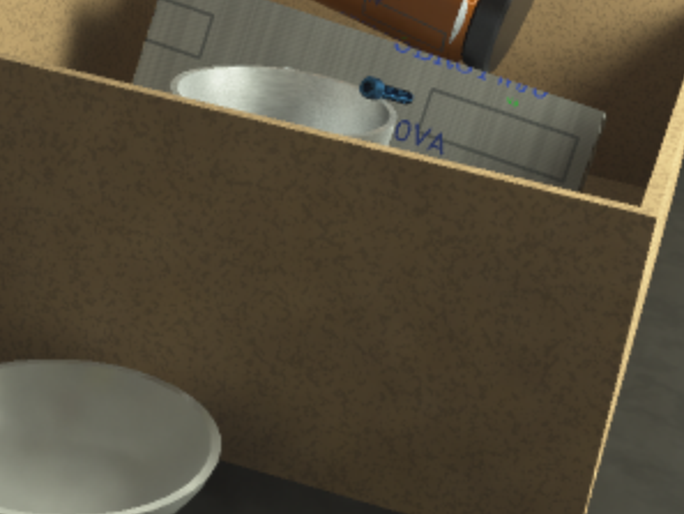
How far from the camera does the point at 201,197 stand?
44.2 centimetres

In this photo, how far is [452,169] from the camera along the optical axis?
414 mm

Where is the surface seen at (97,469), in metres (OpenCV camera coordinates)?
(-0.078, 0.067, 0.451)

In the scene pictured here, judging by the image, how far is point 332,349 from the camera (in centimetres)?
44.7

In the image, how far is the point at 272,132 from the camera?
428 millimetres

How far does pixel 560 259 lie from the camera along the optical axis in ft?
1.356

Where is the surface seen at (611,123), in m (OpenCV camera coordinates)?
(0.155, -0.077, 0.795)

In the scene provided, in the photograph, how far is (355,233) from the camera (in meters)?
0.431

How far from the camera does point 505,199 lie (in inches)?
16.23

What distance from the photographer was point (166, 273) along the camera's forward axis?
0.455 meters

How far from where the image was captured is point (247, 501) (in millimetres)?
453
